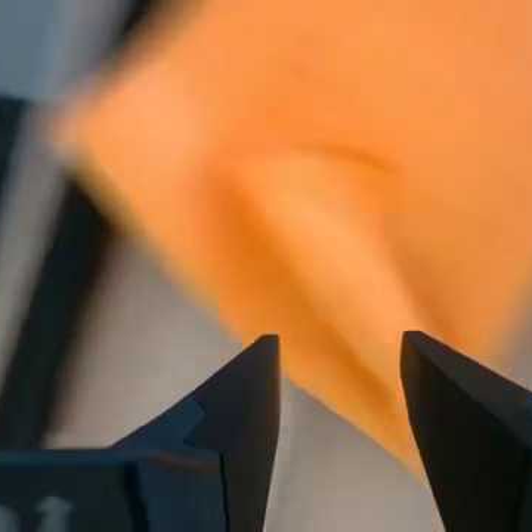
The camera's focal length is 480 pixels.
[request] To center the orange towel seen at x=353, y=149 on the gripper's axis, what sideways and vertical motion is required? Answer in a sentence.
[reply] Slide 1.0 cm to the right and 3.8 cm up.
